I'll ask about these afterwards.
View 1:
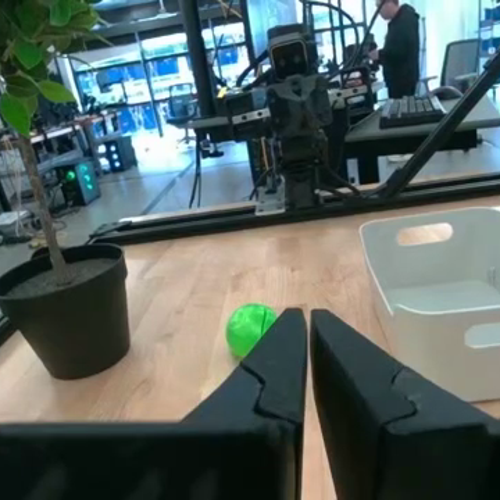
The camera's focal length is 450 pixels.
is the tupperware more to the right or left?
Right
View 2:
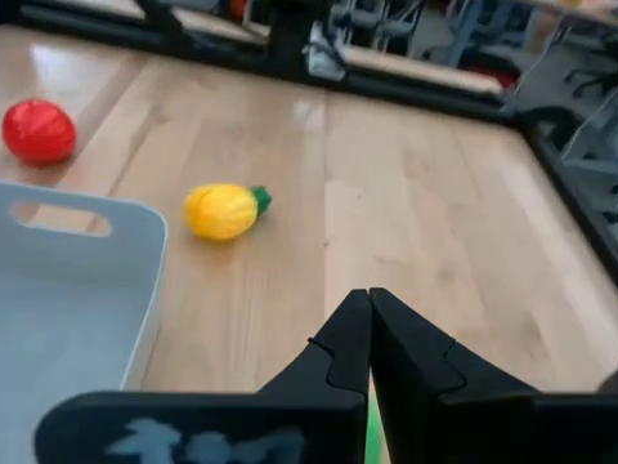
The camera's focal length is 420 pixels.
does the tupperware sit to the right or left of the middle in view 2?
Left
